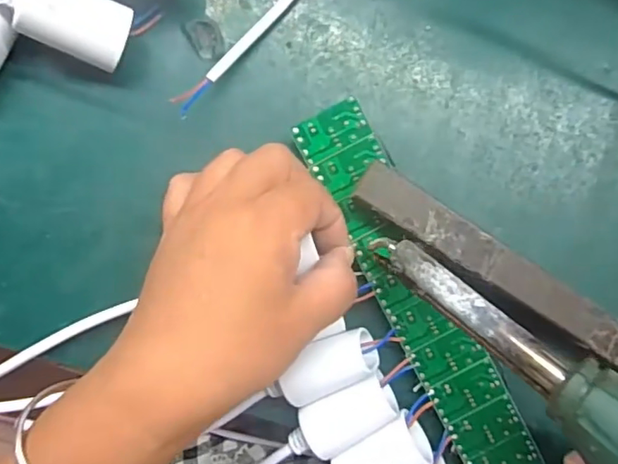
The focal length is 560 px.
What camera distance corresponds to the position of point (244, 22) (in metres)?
0.281

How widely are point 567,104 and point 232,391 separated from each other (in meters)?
0.223

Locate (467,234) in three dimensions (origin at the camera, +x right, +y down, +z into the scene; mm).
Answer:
(75, 1, 255)

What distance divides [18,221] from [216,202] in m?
0.114

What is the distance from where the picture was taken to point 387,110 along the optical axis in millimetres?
283

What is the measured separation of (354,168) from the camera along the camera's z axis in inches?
10.57

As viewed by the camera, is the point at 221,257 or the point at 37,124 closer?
the point at 221,257

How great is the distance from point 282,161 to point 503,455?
180mm

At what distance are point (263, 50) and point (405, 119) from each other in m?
0.079

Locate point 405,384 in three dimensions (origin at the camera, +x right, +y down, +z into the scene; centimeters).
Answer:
(5.0, 7.7, 27.8)

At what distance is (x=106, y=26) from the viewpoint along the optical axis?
255 millimetres

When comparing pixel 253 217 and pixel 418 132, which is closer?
pixel 253 217

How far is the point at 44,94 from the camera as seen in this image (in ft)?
0.918

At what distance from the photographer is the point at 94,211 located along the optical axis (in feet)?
0.922

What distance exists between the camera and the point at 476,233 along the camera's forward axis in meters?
0.256

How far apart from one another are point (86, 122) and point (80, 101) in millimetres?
10

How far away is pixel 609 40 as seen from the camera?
28.9cm

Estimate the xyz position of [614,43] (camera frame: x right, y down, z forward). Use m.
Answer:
(0.164, -0.101, 0.289)

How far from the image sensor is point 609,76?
0.290 metres

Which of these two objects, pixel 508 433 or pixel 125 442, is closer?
pixel 125 442

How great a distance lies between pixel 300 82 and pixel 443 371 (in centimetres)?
16.2
